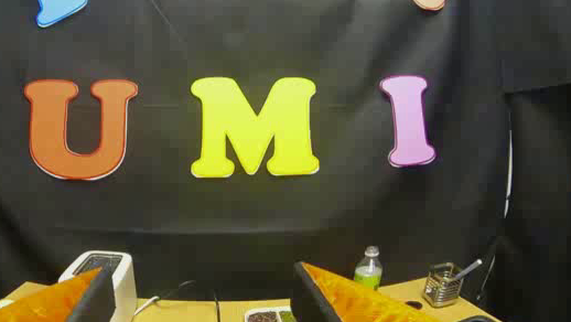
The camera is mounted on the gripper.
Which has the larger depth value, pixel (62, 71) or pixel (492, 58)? pixel (492, 58)
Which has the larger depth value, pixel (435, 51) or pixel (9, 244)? pixel (435, 51)
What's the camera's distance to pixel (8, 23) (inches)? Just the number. 27.0
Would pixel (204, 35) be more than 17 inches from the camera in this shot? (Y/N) Y.
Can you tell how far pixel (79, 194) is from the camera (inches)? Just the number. 30.6
